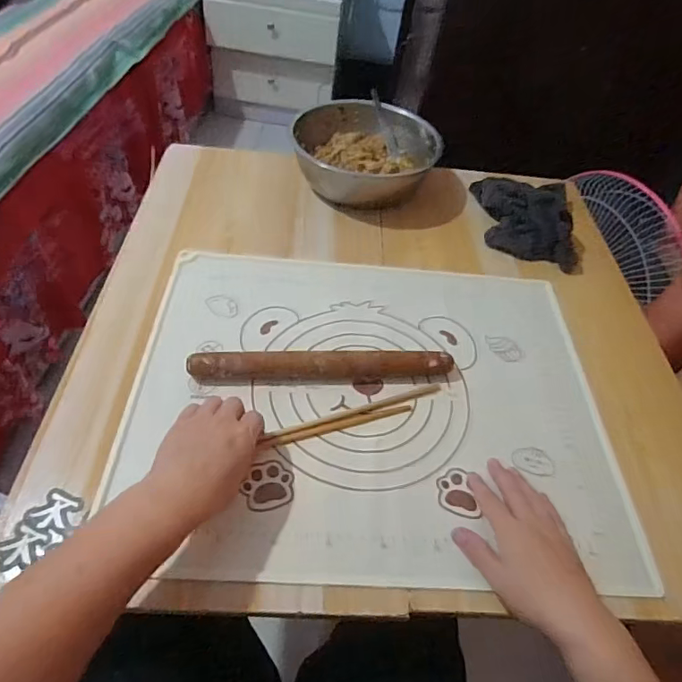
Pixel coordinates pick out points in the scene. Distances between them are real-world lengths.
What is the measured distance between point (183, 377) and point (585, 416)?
1.449 ft

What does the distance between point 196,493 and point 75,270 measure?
3.008ft

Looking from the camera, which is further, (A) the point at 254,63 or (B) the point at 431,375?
(A) the point at 254,63

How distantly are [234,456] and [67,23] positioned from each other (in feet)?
4.182

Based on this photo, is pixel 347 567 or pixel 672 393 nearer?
pixel 347 567

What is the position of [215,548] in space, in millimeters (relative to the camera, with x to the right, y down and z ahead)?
(-107, 176, 433)

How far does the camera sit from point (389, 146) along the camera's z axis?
831 mm

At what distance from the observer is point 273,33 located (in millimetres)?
1678

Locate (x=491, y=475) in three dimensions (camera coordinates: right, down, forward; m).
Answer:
(0.146, 0.131, 0.495)

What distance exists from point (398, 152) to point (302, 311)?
367 mm

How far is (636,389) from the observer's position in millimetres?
588

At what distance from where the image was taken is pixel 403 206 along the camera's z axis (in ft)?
2.568

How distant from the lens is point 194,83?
171.8 cm

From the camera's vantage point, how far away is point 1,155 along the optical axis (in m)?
0.881

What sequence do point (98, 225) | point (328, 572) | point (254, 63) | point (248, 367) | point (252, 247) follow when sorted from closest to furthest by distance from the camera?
point (328, 572) < point (248, 367) < point (252, 247) < point (98, 225) < point (254, 63)

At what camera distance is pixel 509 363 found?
604mm

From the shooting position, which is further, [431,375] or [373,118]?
[373,118]

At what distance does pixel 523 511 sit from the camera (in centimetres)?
44.4

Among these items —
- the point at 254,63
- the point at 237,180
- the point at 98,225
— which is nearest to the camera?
the point at 237,180

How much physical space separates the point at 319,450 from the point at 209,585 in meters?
0.153

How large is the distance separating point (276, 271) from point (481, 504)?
0.380 meters

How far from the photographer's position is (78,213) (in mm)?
1109

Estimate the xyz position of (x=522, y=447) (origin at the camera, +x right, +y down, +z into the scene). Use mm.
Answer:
(188, 111, 528)
